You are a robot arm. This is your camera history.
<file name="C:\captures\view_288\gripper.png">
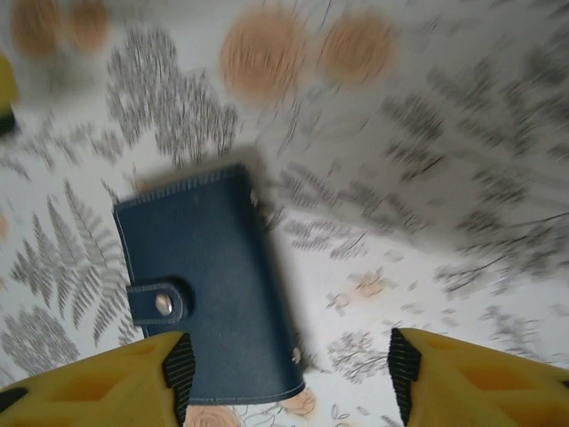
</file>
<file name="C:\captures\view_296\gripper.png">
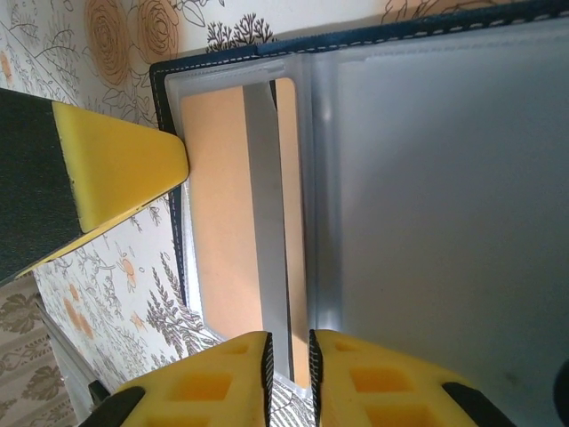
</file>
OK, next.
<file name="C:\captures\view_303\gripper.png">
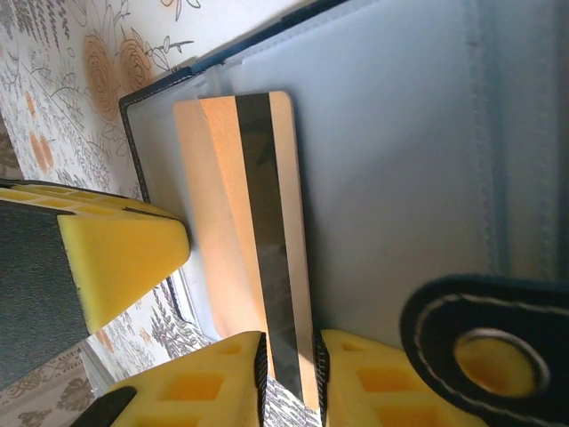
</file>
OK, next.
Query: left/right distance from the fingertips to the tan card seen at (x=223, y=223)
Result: left: 1.9 cm
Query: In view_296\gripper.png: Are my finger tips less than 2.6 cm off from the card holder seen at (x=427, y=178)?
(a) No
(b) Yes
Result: a
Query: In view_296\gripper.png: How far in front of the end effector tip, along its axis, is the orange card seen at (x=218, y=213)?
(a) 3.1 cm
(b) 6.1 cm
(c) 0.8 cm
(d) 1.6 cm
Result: a
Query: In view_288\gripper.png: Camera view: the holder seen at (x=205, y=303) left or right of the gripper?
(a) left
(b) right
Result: a
